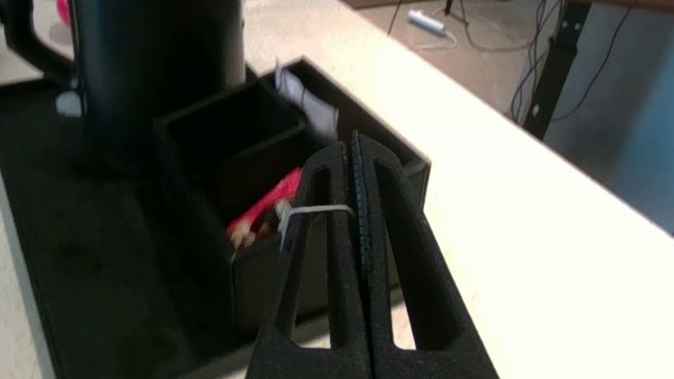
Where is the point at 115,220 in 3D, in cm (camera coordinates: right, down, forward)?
(-16.2, 2.3, 42.2)

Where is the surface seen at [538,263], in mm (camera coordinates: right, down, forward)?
(143, 53, 432)

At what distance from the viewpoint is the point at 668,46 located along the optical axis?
148.7 cm

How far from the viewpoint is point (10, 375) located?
322 millimetres

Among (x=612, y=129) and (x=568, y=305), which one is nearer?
(x=568, y=305)

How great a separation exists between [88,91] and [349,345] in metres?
0.420

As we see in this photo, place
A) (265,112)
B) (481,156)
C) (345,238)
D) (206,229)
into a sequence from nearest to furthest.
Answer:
(345,238) < (206,229) < (265,112) < (481,156)

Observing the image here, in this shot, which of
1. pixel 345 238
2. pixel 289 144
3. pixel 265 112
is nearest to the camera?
pixel 345 238

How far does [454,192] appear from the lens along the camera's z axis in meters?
0.488

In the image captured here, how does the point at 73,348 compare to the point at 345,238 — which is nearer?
the point at 345,238

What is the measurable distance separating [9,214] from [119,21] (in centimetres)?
16.6

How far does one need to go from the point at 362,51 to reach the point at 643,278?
0.376 m

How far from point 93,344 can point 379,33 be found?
0.501 meters

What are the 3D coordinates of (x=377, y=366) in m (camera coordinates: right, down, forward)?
(0.005, 0.023, 0.077)

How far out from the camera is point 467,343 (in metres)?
0.081

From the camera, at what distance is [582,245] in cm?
45.0

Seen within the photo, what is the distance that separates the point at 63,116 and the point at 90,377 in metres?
0.281

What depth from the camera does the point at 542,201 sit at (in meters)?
0.488

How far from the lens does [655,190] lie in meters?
1.609

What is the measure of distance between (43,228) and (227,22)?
0.197 metres

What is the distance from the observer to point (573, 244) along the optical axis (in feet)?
1.475

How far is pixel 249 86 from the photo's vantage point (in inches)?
17.12
